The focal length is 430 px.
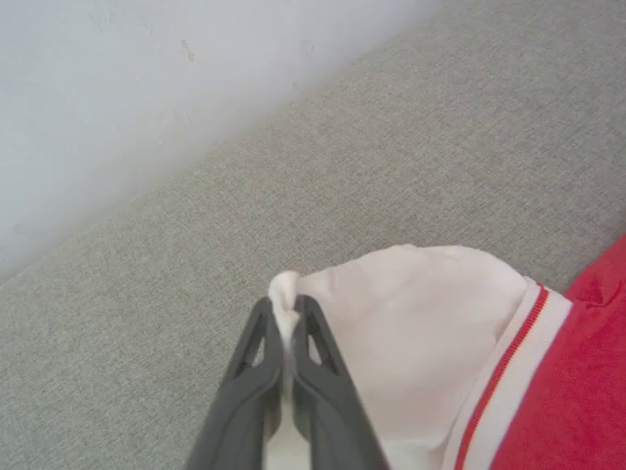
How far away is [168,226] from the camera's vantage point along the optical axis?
260 mm

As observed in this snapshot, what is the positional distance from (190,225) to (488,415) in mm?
186

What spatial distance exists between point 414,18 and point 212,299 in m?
0.44

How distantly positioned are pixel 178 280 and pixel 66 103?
208 mm

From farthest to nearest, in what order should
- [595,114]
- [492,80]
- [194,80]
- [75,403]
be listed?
[194,80] > [492,80] > [595,114] > [75,403]

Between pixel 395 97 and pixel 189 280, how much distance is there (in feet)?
0.58

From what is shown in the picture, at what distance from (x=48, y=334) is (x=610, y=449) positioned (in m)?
0.27

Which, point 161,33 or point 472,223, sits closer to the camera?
point 472,223

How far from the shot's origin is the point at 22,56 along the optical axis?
0.30 meters

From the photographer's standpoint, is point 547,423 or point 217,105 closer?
point 547,423

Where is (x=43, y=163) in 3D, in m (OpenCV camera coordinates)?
(-0.227, -0.060, 0.359)

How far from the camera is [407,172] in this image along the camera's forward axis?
0.25 metres

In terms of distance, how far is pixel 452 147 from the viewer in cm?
25.4

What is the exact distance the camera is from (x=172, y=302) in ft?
0.73

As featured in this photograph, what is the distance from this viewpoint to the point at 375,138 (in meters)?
0.27

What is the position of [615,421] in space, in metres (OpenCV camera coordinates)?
(0.117, 0.072, 0.159)

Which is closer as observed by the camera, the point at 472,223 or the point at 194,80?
the point at 472,223

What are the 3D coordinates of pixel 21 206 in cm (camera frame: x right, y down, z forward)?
(-25.6, -2.5, 37.0)

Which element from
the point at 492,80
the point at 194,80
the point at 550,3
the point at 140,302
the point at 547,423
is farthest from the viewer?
the point at 194,80

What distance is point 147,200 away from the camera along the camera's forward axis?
0.922 feet

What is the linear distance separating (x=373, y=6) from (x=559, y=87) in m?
0.26

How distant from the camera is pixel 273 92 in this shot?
457 millimetres

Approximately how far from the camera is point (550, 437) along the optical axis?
0.517ft
